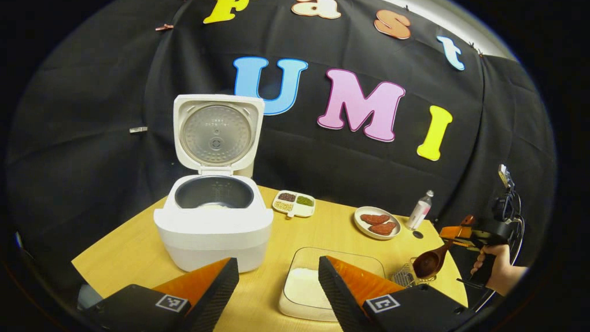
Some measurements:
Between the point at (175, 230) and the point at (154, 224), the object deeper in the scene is the point at (154, 224).
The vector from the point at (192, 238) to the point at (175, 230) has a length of 32 mm.
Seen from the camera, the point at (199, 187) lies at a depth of 480 mm.
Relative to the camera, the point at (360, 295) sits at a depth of 77 mm.
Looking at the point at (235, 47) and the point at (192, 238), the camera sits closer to the point at (192, 238).
